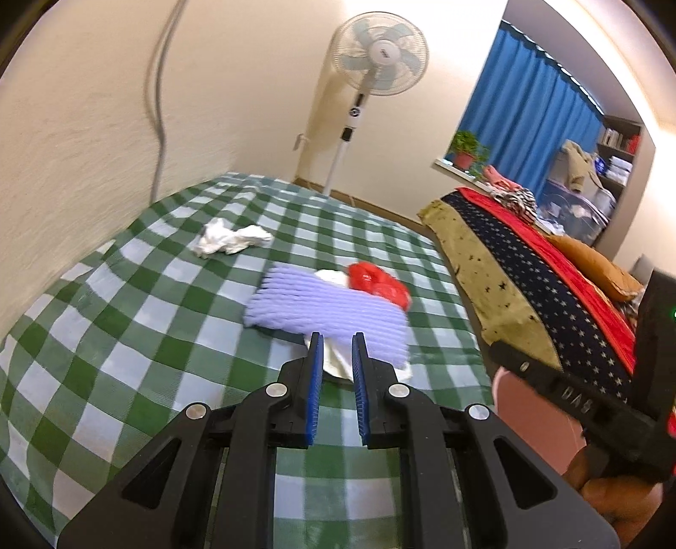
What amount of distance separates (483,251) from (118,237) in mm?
818

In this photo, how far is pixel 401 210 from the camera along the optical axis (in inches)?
61.53

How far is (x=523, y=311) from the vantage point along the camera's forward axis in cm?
45.6

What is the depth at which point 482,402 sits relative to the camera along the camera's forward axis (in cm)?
21.2

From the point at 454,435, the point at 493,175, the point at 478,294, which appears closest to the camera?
the point at 454,435

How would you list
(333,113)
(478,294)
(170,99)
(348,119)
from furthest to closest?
(333,113) → (348,119) → (478,294) → (170,99)

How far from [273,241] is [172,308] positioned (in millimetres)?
175

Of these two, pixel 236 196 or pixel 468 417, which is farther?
pixel 236 196

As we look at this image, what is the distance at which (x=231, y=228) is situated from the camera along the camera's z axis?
32.2 centimetres

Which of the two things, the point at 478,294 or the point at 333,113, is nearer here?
the point at 478,294

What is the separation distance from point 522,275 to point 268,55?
75.2 centimetres

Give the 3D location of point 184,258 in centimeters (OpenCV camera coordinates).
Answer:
(-15.8, -1.7, 23.9)

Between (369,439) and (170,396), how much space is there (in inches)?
5.76

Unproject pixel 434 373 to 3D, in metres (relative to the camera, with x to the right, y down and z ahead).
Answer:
(0.097, 0.100, 0.237)

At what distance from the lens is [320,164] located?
56.02 inches

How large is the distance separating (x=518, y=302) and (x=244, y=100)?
727 millimetres

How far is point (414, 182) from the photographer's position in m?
1.460

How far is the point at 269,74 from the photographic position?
0.464 meters

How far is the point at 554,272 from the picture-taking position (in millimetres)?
417

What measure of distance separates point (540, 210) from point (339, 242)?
253.7 cm

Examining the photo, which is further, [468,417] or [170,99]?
[170,99]

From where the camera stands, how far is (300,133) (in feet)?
3.617

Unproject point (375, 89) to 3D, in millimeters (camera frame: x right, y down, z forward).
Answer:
(174, -856, 987)
